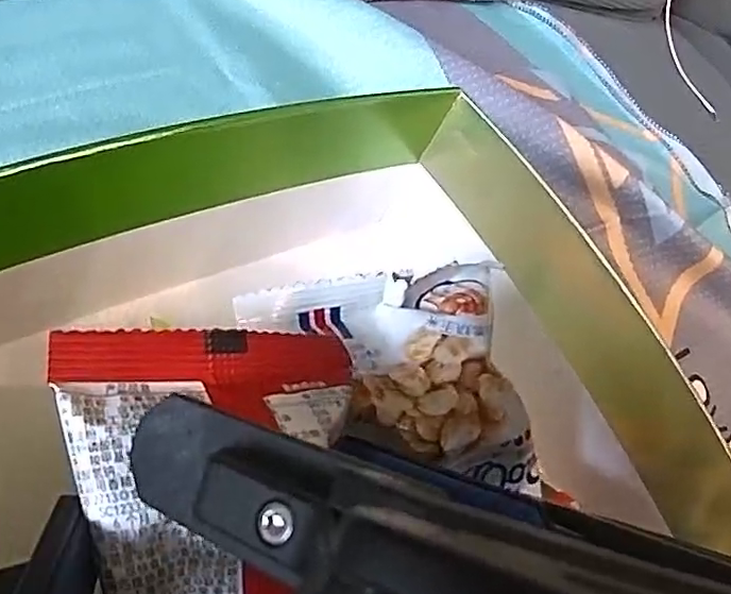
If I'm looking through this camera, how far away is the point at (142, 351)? 10.9 cm
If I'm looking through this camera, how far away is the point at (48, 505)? 14.5 cm
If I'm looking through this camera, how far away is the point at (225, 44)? 29.2 cm
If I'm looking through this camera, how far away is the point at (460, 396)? 14.2 cm
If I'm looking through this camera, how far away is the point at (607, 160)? 30.2 cm
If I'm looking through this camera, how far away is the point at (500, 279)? 21.3 cm
